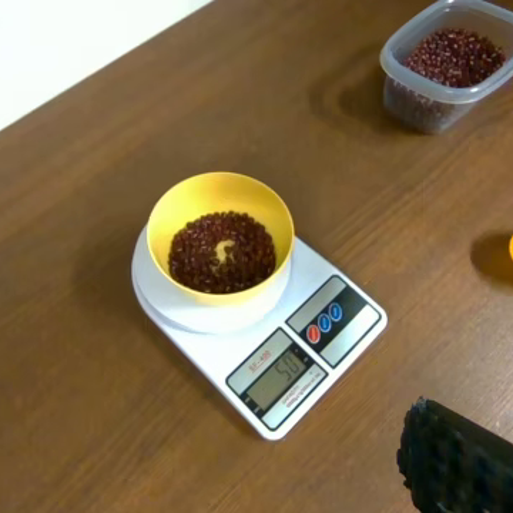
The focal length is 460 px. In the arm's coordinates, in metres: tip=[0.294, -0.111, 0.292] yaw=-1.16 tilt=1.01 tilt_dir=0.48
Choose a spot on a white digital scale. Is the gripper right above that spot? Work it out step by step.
White digital scale: at (272, 348)
Spot straight below the gripper: (234, 506)
Offset right in the picture ≈ 0.036 m
Offset up in the picture ≈ 0.117 m
Picture right, in the arm's axes = (cos(yaw), sin(yaw)) = (cos(-1.16), sin(-1.16)) = (0.399, -0.917)
Picture up, in the arm's axes = (-sin(yaw), cos(yaw)) = (0.917, 0.399)
Move = offset right × picture right + offset up × picture up = 0.036 × (0.399, -0.917) + 0.117 × (0.917, 0.399) = (0.122, 0.014) m
Target = tip + move = (0.294, -0.111) + (0.122, 0.014) = (0.416, -0.097) m
Length of the move = √(0.122² + 0.014²) = 0.123 m
Lined up (within 0.02 m)? 0.123 ≥ 0.02, so no
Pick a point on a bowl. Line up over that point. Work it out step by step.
Bowl: at (221, 191)
Spot straight below the gripper: (234, 506)
Offset right in the picture ≈ -0.001 m
Offset up in the picture ≈ 0.247 m
Picture right, in the arm's axes = (cos(yaw), sin(yaw)) = (cos(-1.16), sin(-1.16)) = (0.399, -0.917)
Picture up, in the arm's axes = (-sin(yaw), cos(yaw)) = (0.917, 0.399)
Move = offset right × picture right + offset up × picture up = -0.001 × (0.399, -0.917) + 0.247 × (0.917, 0.399) = (0.226, 0.099) m
Target = tip + move = (0.294, -0.111) + (0.226, 0.099) = (0.520, -0.012) m
Length of the move = √(0.226² + 0.099²) = 0.247 m
Lined up before moving (within 0.02 m)? 0.247 ≥ 0.02, so no
